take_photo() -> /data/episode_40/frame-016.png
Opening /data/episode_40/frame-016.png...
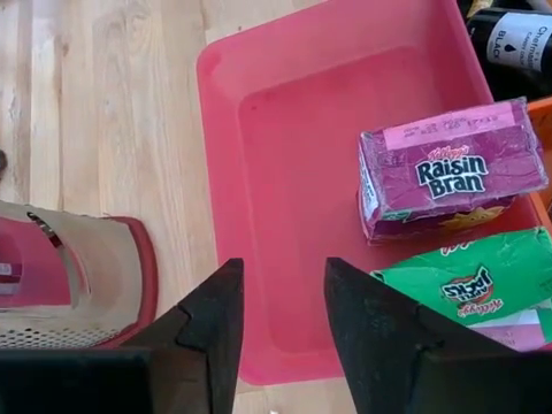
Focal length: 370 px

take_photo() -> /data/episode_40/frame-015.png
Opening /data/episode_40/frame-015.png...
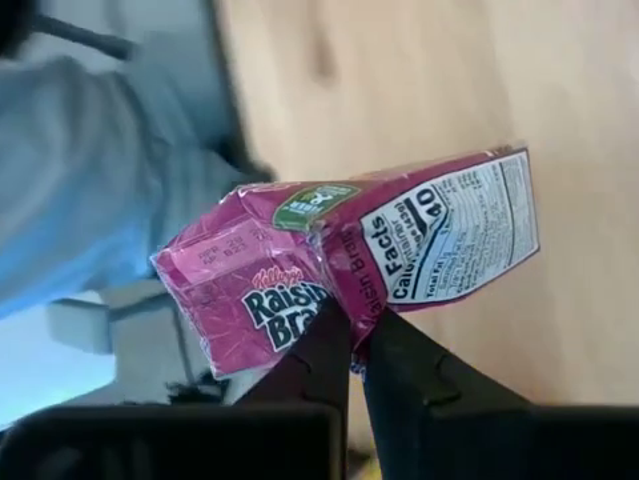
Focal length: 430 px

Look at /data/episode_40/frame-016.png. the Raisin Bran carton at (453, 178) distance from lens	169 millimeters
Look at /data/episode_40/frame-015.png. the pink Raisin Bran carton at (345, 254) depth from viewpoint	92 millimeters
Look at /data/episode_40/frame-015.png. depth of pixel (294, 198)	107 millimeters
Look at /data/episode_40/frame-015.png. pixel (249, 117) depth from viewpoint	335 millimeters
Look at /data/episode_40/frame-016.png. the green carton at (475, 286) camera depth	158 millimeters
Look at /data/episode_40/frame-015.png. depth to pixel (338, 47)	270 millimeters
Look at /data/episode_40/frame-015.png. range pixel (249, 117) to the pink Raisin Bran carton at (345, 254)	269 millimeters
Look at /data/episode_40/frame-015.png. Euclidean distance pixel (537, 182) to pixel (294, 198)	148 millimeters
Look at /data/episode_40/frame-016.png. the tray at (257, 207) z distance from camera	322 millimeters
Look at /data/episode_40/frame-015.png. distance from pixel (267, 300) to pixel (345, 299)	25 millimeters
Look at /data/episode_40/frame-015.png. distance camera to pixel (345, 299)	92 millimeters
